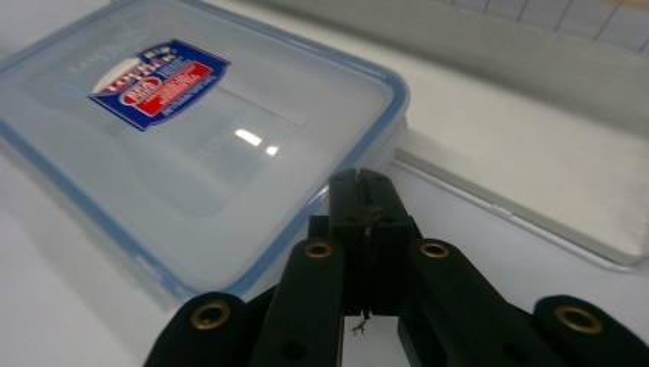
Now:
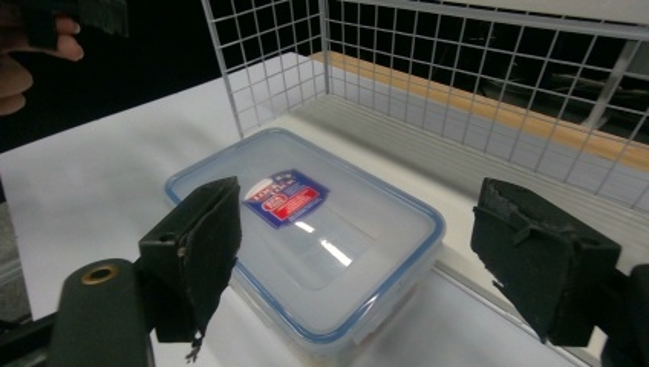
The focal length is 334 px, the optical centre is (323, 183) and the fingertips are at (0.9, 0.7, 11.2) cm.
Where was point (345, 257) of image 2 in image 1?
[253, 159]
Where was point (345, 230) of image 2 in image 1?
[253, 118]
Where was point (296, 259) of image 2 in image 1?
[174, 174]
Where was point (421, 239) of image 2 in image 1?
[373, 117]
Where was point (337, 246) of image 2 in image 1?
[241, 145]
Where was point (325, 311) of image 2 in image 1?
[223, 249]
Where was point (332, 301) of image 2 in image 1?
[235, 231]
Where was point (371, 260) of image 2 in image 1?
[295, 159]
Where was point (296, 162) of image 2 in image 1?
[177, 30]
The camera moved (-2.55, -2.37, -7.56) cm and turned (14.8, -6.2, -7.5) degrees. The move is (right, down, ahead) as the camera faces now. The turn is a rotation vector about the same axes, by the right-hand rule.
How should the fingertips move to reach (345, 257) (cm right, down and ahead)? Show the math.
In image 1: (253, 159)
Lens distortion: small
Corrected for the turn = (253, 159) rotated by (-14.8, 6.2, 7.5) degrees = (288, 239)
Shift in x = 288 − 345 = -57 px
Pixels from centre = 288 − 323 = -35 px
Depth = (focal length × move right − pixels from centre × move ahead) ÷ shift = (334 × (-2.55) − (-35) × (-7.56)) ÷ (-57) = (-851.7 − 264.6) ÷ (-57) = -1116.3 ÷ (-57) = 19.6 cm
Right of the camera = (x − centre x) × depth ÷ focal length = (345 − 323) × 19.6 ÷ 334 = 1.3 cm
Down from the camera = (y − centre y) × depth ÷ focal length = (257 − 183) × 19.6 ÷ 334 = 4.3 cm
Offset = (right, down, depth) − fingertips = (1.3, 4.3, 19.6) − (0.9, 0.7, 11.2) = (0.4, 3.6, 8.4) cm
Between the fingers? no
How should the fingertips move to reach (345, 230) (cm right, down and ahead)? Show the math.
In image 1: (253, 118)
Lens distortion: small
Corrected for the turn = (253, 118) rotated by (-14.8, 6.2, 7.5) degrees = (294, 199)
Shift in x = 294 − 345 = -51 px
Pixels from centre = 294 − 323 = -29 px
Depth = (focal length × move right − pixels from centre × move ahead) ÷ shift = (334 × (-2.55) − (-29) × (-7.56)) ÷ (-51) = (-851.7 − 219.24) ÷ (-51) = -1070.94 ÷ (-51) = 21.0 cm
Right of the camera = (x − centre x) × depth ÷ focal length = (345 − 323) × 21.0 ÷ 334 = 1.4 cm
Down from the camera = (y − centre y) × depth ÷ focal length = (230 − 183) × 21.0 ÷ 334 = 3.0 cm
Offset = (right, down, depth) − fingertips = (1.4, 3.0, 21.0) − (0.9, 0.7, 11.2) = (0.5, 2.3, 9.8) cm
Between the fingers? no
